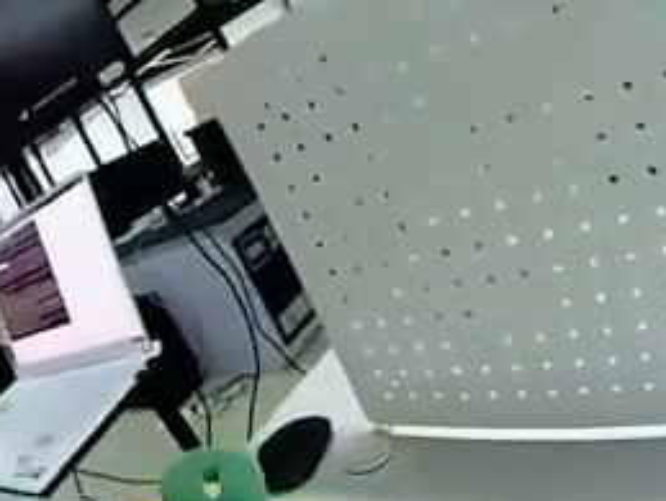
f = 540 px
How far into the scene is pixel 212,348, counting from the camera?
105.2 inches
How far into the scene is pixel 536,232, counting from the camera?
13.4 inches
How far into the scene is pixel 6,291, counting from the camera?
29.4 inches
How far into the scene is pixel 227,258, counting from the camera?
97.0 inches
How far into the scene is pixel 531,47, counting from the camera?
11.2 inches
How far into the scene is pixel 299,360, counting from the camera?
100.5 inches
